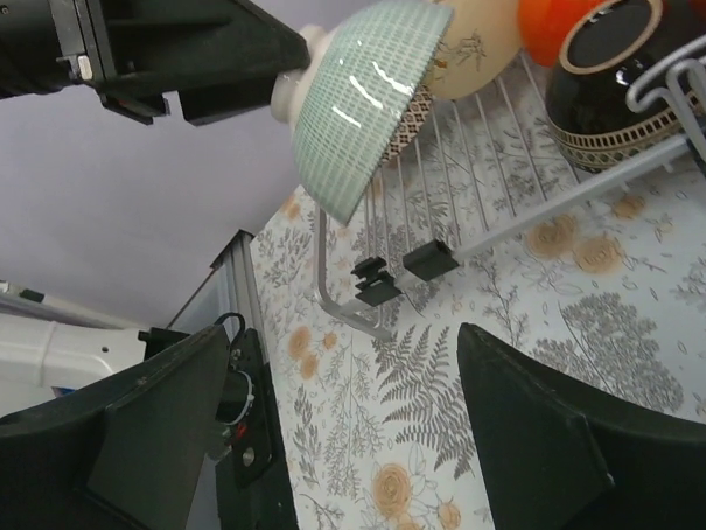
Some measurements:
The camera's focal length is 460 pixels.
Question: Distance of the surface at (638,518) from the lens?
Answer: I'd estimate 2.4 in.

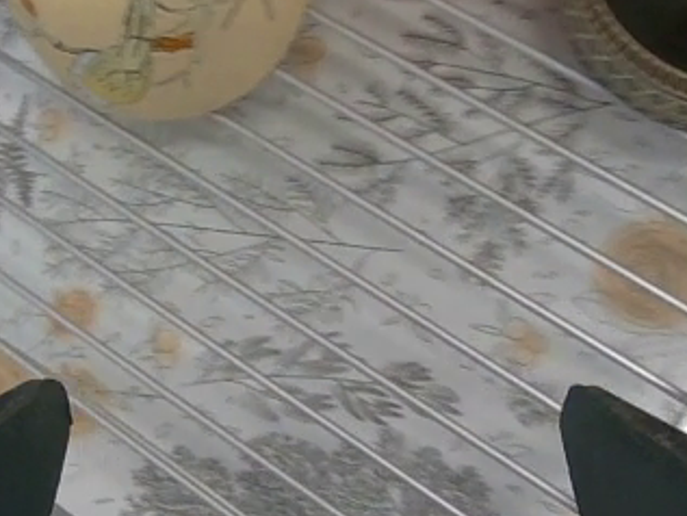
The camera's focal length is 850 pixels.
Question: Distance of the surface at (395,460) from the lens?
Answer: I'd estimate 12.8 in.

